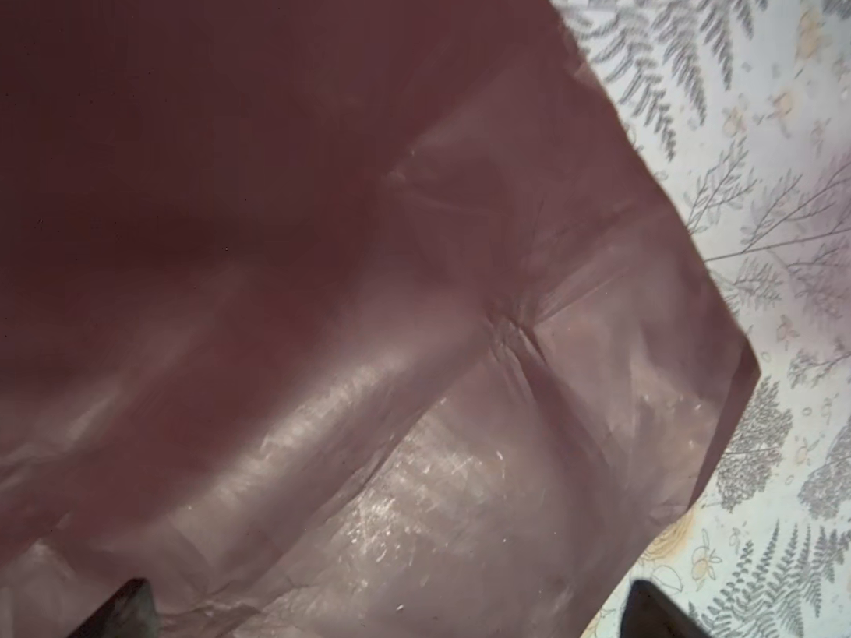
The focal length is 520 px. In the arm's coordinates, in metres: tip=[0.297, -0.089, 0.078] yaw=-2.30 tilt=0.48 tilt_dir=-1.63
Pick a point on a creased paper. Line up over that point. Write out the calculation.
Creased paper: pixel (151, 224)
Spot straight below the gripper: (294, 445)
Offset right in the picture: about -0.035 m
Offset up in the picture: about 0.064 m
Picture right, in the arm's axes = (cos(yaw), sin(yaw)) = (cos(-2.30), sin(-2.30)) = (-0.666, -0.746)
Picture up, in the arm's axes = (-sin(yaw), cos(yaw)) = (0.746, -0.666)
Move = offset right * picture right + offset up * picture up = -0.035 * (-0.666, -0.746) + 0.064 * (0.746, -0.666) = (0.071, -0.017) m
Target = tip + move = (0.297, -0.089) + (0.071, -0.017) = (0.368, -0.106) m
Length of the move = sqrt(0.071^2 + (-0.017)^2) = 0.073 m
Lined up already (within 0.02 m)? 0.073 >= 0.02, so no
